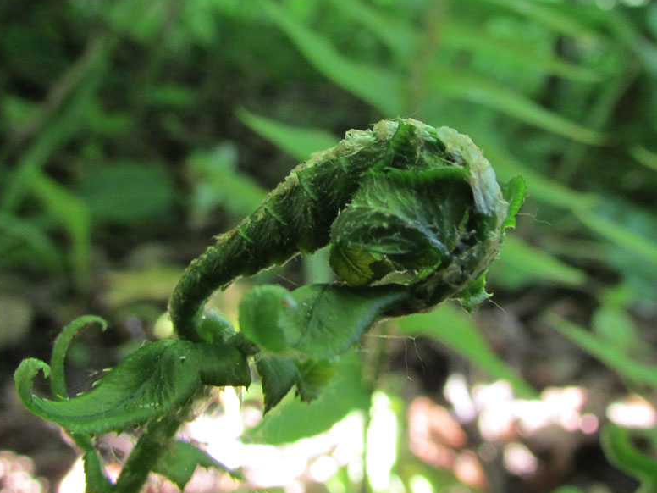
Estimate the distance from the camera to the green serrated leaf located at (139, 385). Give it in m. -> Approx. 0.151 m.
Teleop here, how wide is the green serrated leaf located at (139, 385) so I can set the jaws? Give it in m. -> Approx. 0.010 m.
